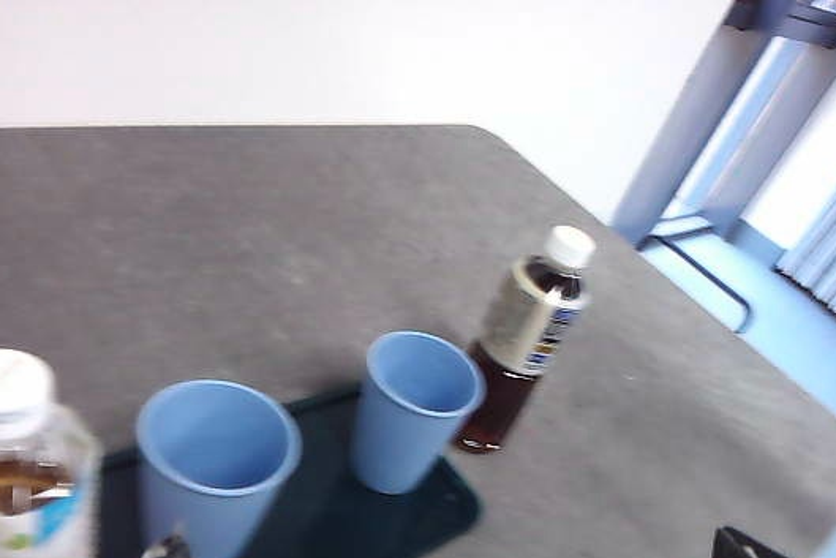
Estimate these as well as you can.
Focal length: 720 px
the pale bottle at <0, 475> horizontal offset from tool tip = Left: 17.0 cm
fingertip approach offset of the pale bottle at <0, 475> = 13.5 cm
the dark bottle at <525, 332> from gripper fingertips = 42.5 cm
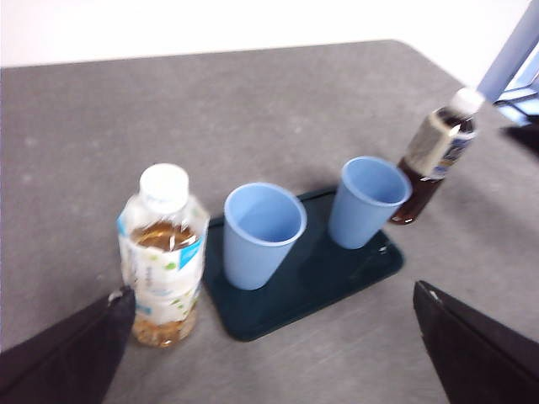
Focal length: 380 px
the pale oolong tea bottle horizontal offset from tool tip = Left: 7.9 cm
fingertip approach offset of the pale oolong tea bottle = 13.3 cm
